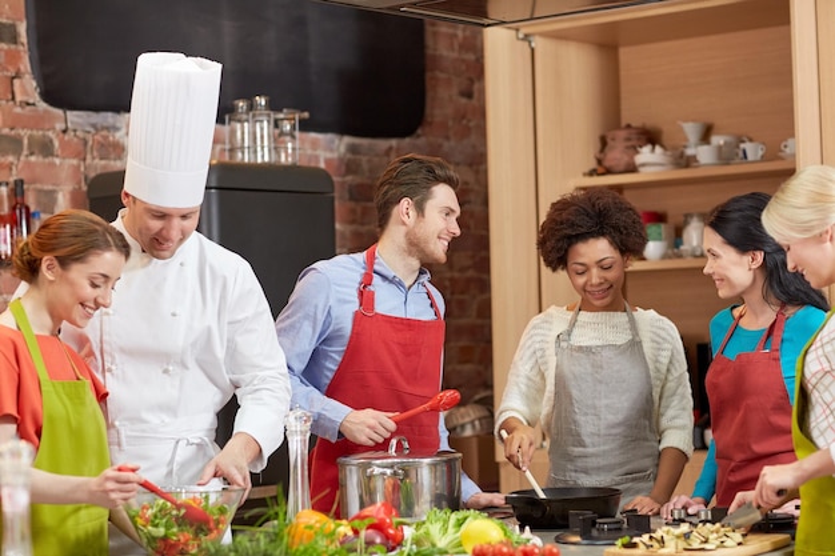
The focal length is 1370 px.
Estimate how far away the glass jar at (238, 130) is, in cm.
461.7
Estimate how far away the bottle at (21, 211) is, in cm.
410.9
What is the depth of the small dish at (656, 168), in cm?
469.1
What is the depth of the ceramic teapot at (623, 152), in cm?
476.2
